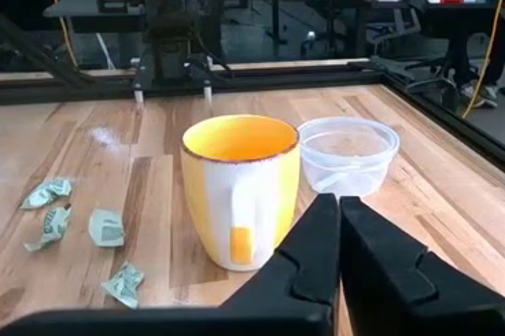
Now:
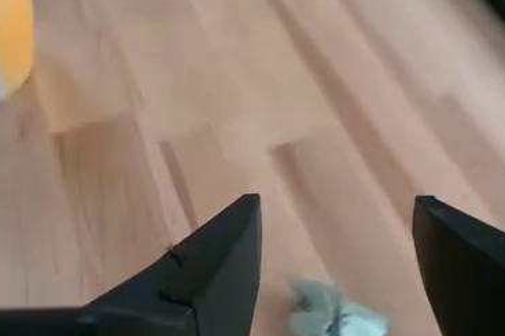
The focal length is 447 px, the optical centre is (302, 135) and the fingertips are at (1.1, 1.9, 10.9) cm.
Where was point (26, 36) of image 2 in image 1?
[290, 221]
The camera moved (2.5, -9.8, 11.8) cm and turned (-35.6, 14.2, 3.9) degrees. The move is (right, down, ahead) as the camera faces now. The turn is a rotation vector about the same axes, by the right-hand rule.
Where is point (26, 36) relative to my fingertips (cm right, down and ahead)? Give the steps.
In image 1: (290, 221)
Lens distortion: small
Corrected for the turn = (290, 221) rotated by (35.6, -14.2, -3.9) degrees = (163, -69)
Disparity in x = 163 - 26 = 137 px
Pixels from centre = 163 - 302 = -139 px
Depth = (focal length · move right - pixels from centre · move ahead) / disparity = (447 · 2.5 - (-139) · 11.8) / 137 = (1117.5 - (-1640.2)) / 137 = 2757.7 / 137 = 20.1 cm
Right of the camera = (x - centre x) · depth / focal length = (26 - 302) · 20.1 / 447 = -12.4 cm
Down from the camera = (y - centre y) · depth / focal length = (36 - 135) · 20.1 / 447 = -4.5 cm
From the fingertips = (right, down, depth) - fingertips = (-12.4, -4.5, 20.1) - (1.1, 1.9, 10.9) = (-13.5, -6.4, 9.2) cm
Between the fingers? no
